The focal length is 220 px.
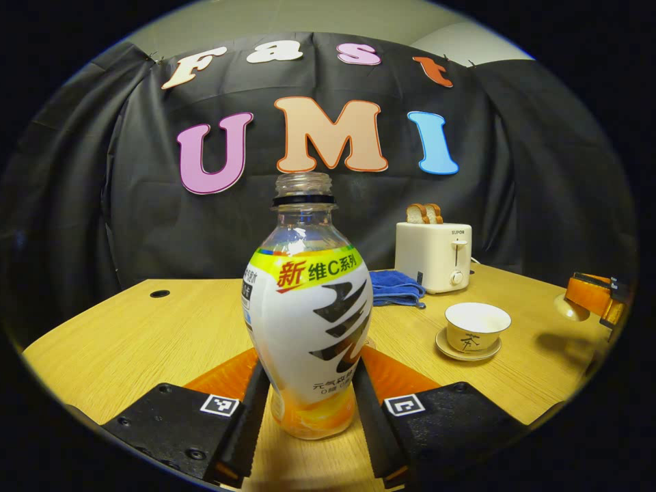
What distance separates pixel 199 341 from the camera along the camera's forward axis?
0.886 ft

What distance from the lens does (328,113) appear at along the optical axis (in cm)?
64.7

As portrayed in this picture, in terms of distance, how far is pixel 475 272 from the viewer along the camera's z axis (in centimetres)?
62.9

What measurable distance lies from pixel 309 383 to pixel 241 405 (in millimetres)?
37

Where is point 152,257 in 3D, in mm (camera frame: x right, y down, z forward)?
(-663, 49, 635)

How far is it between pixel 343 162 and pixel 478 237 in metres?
0.64

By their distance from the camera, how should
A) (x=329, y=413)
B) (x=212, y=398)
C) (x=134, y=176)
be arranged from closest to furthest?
1. (x=212, y=398)
2. (x=329, y=413)
3. (x=134, y=176)

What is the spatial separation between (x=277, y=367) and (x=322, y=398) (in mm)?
38

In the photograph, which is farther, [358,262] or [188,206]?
[188,206]

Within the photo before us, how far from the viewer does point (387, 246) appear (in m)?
0.77

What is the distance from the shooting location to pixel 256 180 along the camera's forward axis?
0.68 m

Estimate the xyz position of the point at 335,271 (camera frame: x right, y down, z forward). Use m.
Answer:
(0.003, 0.011, 0.086)

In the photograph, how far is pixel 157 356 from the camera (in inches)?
8.02

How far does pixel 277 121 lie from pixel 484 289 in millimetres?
869

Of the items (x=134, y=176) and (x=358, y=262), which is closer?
(x=358, y=262)

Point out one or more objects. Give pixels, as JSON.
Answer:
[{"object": "water bottle", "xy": [309, 321]}, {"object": "open teacup", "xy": [477, 326]}]

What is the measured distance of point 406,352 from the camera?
25.3cm

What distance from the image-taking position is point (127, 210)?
559 millimetres
